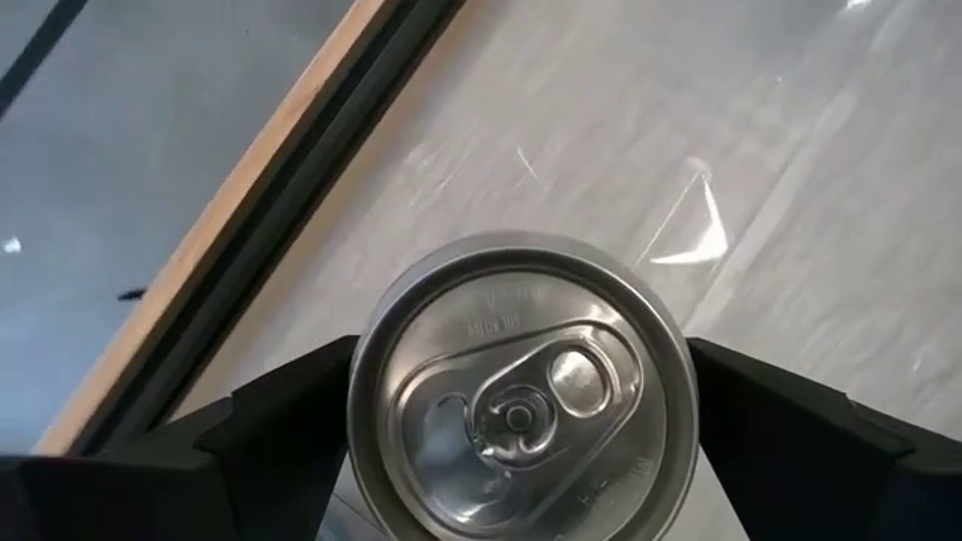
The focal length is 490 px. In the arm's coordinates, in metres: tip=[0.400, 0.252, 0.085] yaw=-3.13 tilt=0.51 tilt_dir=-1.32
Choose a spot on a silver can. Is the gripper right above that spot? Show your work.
Silver can: at (522, 403)
Spot straight below the gripper: (529, 360)
Offset right in the picture ≈ 0.001 m
Offset up in the picture ≈ -0.007 m
Picture right, in the arm's axes = (cos(yaw), sin(yaw)) = (cos(-3.13), sin(-3.13)) = (-1.000, -0.012)
Picture up, in the arm's axes = (-sin(yaw), cos(yaw)) = (0.012, -1.000)
Move = offset right * picture right + offset up * picture up = 0.001 * (-1.000, -0.012) + (-0.007) * (0.012, -1.000) = (-0.001, 0.007) m
New position = tip + move = (0.400, 0.252) + (-0.001, 0.007) = (0.399, 0.259) m
Distance to move = sqrt((-0.001)^2 + 0.007^2) = 0.007 m
Lined up (within 0.02 m)? 0.007 < 0.02, so yes
